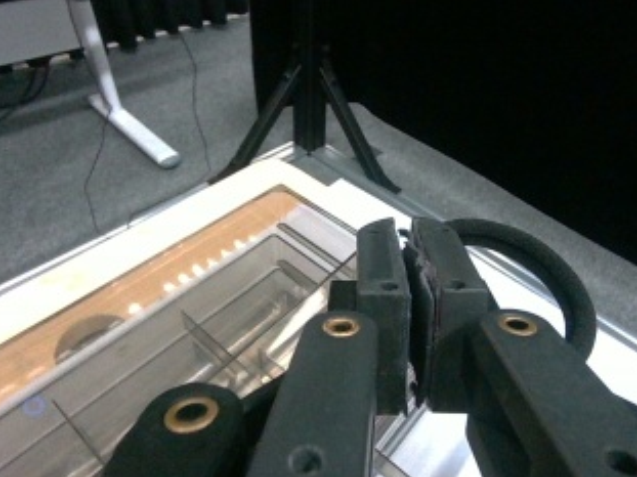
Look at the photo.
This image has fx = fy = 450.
Point (179, 80) lies at roughly 1913 mm from the camera.
The distance from point (15, 148) to point (400, 35) is 1271 mm.
The depth at point (345, 322) is 74 mm.
The estimated depth of point (519, 89) from the camera is 1092 mm.
